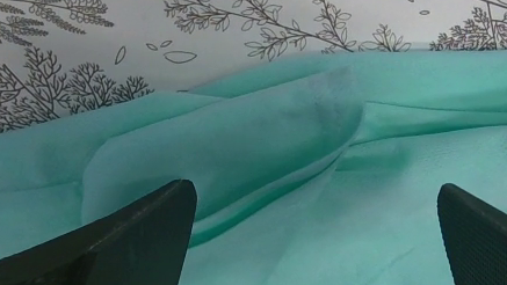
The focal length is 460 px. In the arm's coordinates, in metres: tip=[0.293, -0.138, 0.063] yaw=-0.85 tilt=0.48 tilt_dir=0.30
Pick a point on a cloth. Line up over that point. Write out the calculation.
Cloth: pixel (317, 159)
Going straight down, the gripper lands at: (299, 156)
Error right in the image ≈ 0.007 m
Error up in the image ≈ -0.002 m
Image right, in the arm's axes = (cos(yaw), sin(yaw)) = (cos(-0.85), sin(-0.85)) = (0.660, -0.751)
Image up, in the arm's axes = (-sin(yaw), cos(yaw)) = (0.751, 0.660)
Move = error right × image right + error up × image up = 0.007 × (0.660, -0.751) + (-0.002) × (0.751, 0.660) = (0.003, -0.007) m
Goal = tip + move = (0.293, -0.138) + (0.003, -0.007) = (0.296, -0.145) m
Distance to move = √(0.003² + (-0.007)²) = 0.008 m
Lined up to begin with (within 0.02 m)? 0.008 < 0.02, so yes
